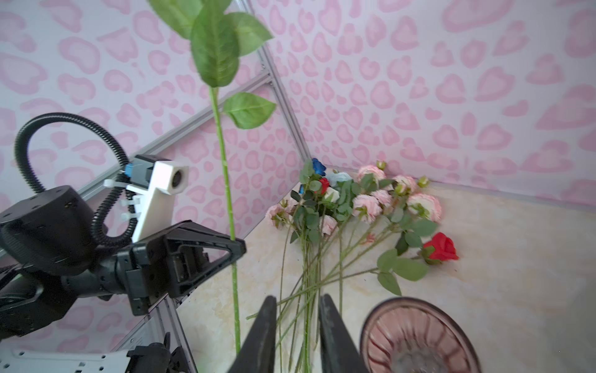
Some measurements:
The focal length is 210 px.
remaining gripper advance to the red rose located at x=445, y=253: 25cm
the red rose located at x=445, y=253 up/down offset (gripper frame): down by 21cm
